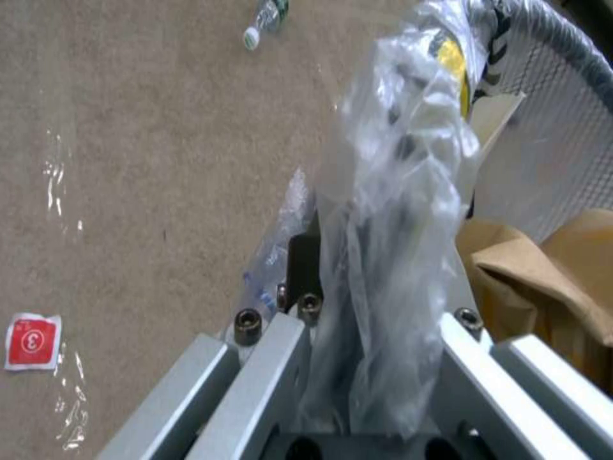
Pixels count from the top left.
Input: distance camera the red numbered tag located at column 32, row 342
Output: about 365 mm
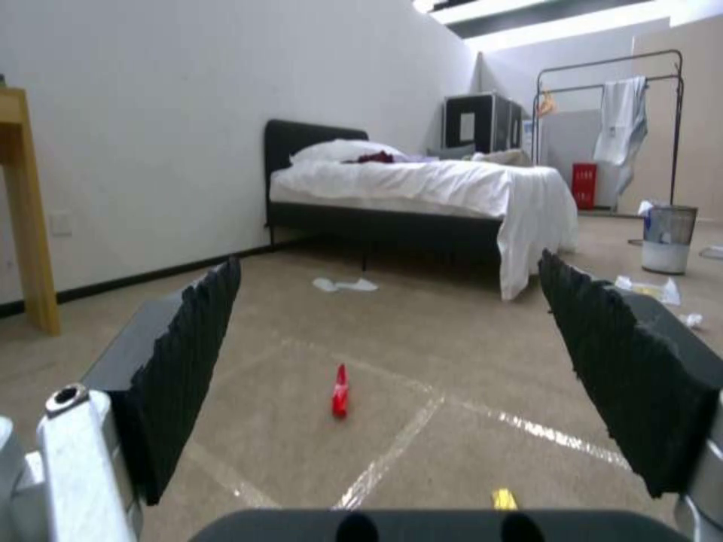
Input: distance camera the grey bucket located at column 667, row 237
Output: about 2286 mm
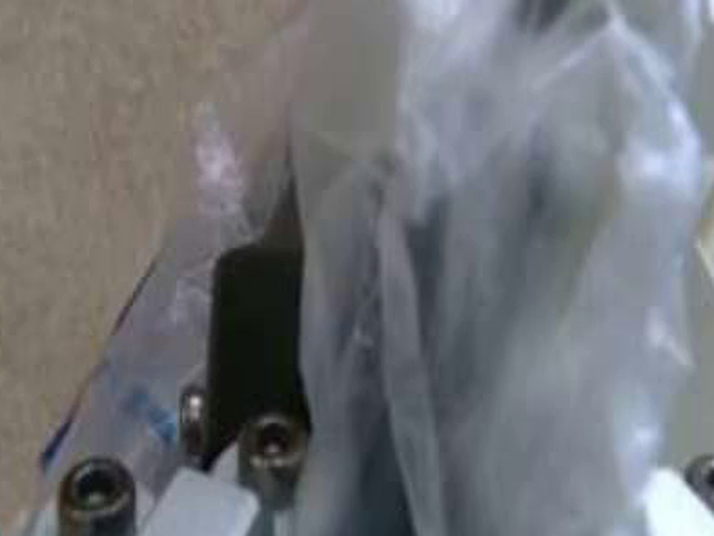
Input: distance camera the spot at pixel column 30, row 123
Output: about 532 mm
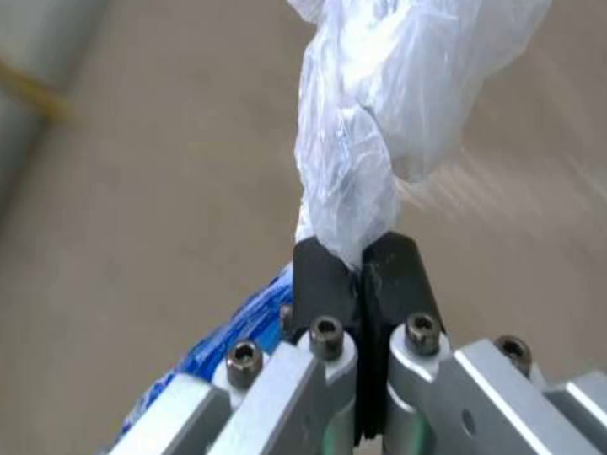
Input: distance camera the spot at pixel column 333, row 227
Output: about 107 mm
